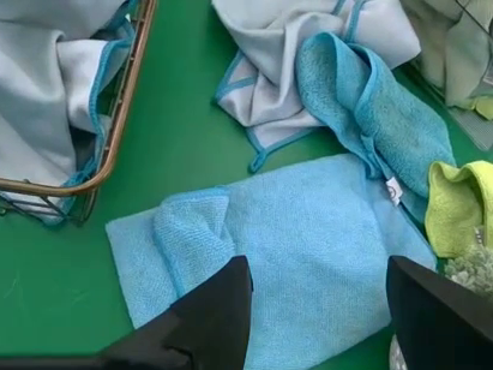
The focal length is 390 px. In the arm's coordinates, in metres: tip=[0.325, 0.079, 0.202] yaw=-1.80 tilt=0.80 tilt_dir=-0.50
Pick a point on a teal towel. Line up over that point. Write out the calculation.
Teal towel: pixel (372, 102)
Where the gripper would land: (221, 342)
Offset right in the picture ≈ 0.109 m
Offset up in the picture ≈ 0.197 m
Picture right, in the arm's axes = (cos(yaw), sin(yaw)) = (cos(-1.80), sin(-1.80)) = (-0.227, -0.974)
Picture up, in the arm's axes = (-sin(yaw), cos(yaw)) = (0.974, -0.227)
Move = offset right × picture right + offset up × picture up = 0.109 × (-0.227, -0.974) + 0.197 × (0.974, -0.227) = (0.167, -0.151) m
New position = tip + move = (0.325, 0.079) + (0.167, -0.151) = (0.492, -0.072) m
Distance to move = √(0.167² + (-0.151)²) = 0.225 m
Lined up before the move (within 0.02 m)? 0.225 ≥ 0.02, so no
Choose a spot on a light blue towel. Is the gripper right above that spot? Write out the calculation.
Light blue towel: pixel (270, 264)
Where the gripper would land: (221, 342)
Offset right in the picture ≈ 0.029 m
Offset up in the picture ≈ 0.055 m
Picture right, in the arm's axes = (cos(yaw), sin(yaw)) = (cos(-1.80), sin(-1.80)) = (-0.227, -0.974)
Picture up, in the arm's axes = (-sin(yaw), cos(yaw)) = (0.974, -0.227)
Move = offset right × picture right + offset up × picture up = 0.029 × (-0.227, -0.974) + 0.055 × (0.974, -0.227) = (0.047, -0.041) m
New position = tip + move = (0.325, 0.079) + (0.047, -0.041) = (0.372, 0.038) m
Distance to move = √(0.047² + (-0.041)²) = 0.062 m
Lined up (within 0.02 m)? 0.062 ≥ 0.02, so no
